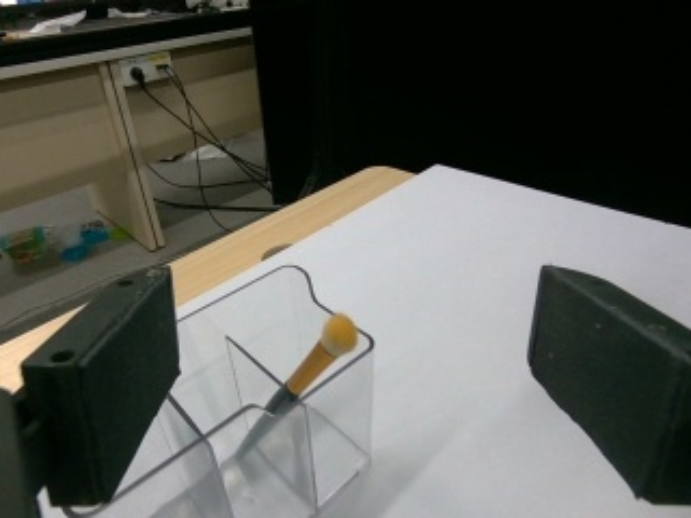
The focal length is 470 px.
**Can you tell me which is farther away, pixel (316, 227) or the orange-tipped brush @ (320, 359)?
Options: pixel (316, 227) | the orange-tipped brush @ (320, 359)**
pixel (316, 227)

**Can you tell me which is farther away, pixel (344, 134) or pixel (346, 294)?
Options: pixel (344, 134) | pixel (346, 294)**
pixel (344, 134)

**Can you tell me which is farther away, pixel (493, 227) or pixel (134, 48)?
Options: pixel (493, 227) | pixel (134, 48)**
pixel (134, 48)

**Where along the depth axis is pixel (130, 145), counting from the camera?
Options: 102.4 inches | 59.0 inches | 177.7 inches**
59.0 inches

**How far from the camera would you say pixel (104, 143) is?
Options: 26.2 inches | 12.0 inches | 125.6 inches | 57.3 inches**
57.3 inches

